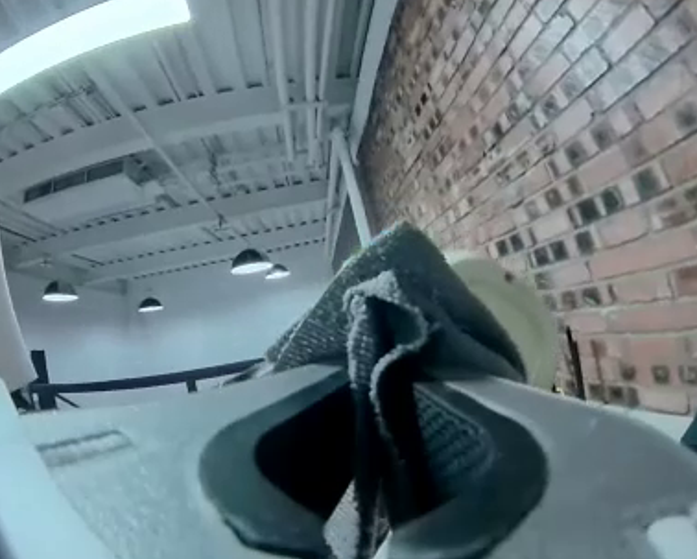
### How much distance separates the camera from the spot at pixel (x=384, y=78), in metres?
about 1.200 metres

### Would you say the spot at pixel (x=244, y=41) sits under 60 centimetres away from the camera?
no

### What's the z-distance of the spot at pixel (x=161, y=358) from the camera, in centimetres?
about 439.0 centimetres

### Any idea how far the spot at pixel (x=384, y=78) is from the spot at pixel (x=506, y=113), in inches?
about 36.6 inches

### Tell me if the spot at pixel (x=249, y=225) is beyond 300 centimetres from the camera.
yes

